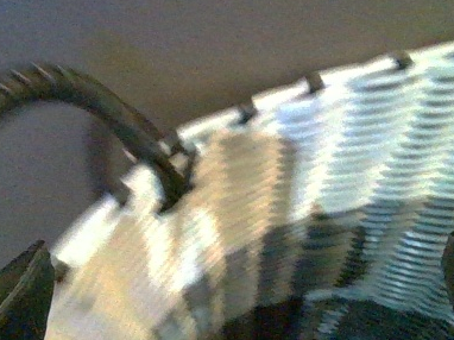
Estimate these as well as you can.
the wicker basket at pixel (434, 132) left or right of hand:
right
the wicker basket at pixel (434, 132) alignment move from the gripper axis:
right: 119 mm, down: 52 mm
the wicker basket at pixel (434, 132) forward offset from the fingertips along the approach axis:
146 mm
